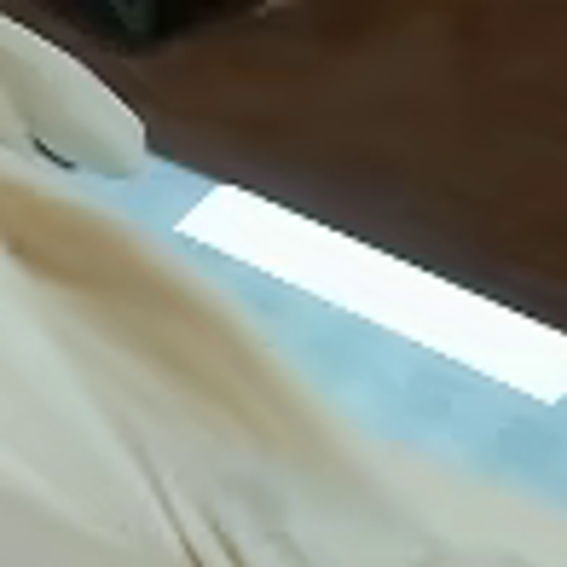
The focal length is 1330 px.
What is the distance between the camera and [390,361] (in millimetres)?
848

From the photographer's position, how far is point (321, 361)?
862mm

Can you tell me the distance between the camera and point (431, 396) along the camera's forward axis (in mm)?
821

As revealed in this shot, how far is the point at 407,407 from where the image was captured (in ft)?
2.692

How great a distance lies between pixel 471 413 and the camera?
2.644 feet

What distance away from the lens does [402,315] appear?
89.0 cm

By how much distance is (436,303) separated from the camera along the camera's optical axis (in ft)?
2.914

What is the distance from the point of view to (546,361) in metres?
0.835

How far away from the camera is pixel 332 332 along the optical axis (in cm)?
87.7

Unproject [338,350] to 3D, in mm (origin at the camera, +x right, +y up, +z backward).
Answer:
(36, -43, -865)
